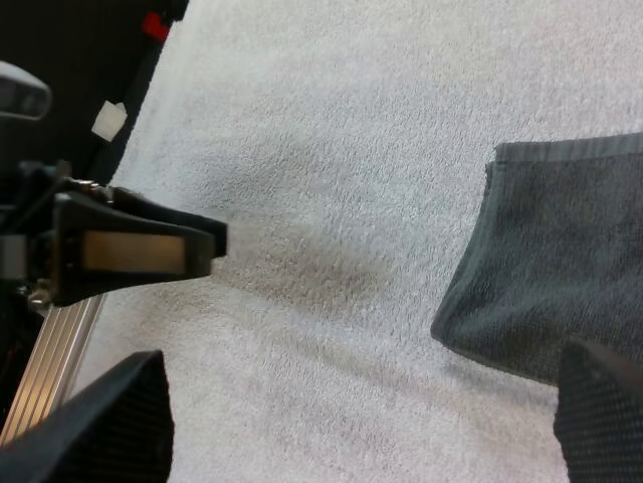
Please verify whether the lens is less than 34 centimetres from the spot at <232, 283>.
Nope.

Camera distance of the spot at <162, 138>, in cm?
About 71.6 centimetres.

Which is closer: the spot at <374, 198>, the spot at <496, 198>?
The spot at <496, 198>.

